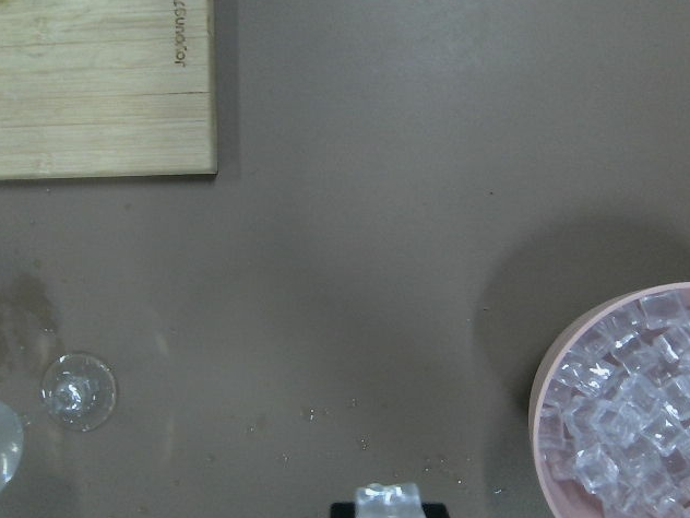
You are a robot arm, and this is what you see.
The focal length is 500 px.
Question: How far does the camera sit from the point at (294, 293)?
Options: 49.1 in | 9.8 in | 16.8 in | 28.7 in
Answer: 16.8 in

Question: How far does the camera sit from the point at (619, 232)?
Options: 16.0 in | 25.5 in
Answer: 16.0 in

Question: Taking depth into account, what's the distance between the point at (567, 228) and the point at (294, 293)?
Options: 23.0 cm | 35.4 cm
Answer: 23.0 cm

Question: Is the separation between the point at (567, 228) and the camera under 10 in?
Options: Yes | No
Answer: No

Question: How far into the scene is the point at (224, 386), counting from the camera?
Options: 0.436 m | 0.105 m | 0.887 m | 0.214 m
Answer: 0.436 m

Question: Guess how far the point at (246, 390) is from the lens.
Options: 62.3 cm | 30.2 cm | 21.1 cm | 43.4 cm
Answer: 43.4 cm

